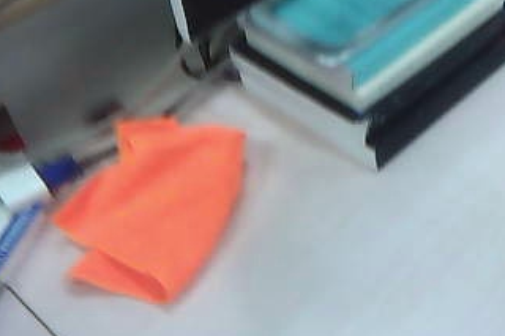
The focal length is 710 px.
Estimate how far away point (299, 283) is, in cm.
64.8
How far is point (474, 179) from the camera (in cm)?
72.9
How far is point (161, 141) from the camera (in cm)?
70.8
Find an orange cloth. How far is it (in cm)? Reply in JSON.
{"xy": [150, 215], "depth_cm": 67.5}
